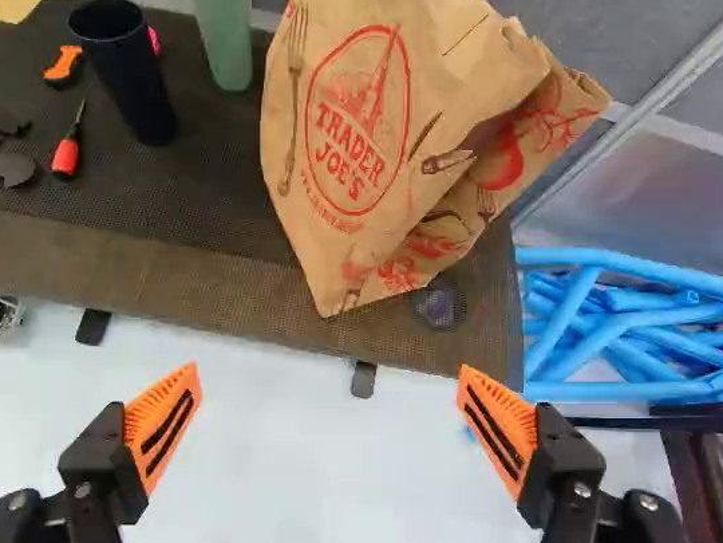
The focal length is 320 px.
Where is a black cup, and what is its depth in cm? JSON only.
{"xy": [126, 71], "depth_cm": 39.7}
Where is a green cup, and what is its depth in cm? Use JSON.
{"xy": [220, 26], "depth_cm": 47.0}
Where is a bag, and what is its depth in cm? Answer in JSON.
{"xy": [351, 158], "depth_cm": 36.4}
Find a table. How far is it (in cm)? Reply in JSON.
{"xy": [197, 286], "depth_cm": 44.3}
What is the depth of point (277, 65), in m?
0.391
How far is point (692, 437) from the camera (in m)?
0.695
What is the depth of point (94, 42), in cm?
35.5
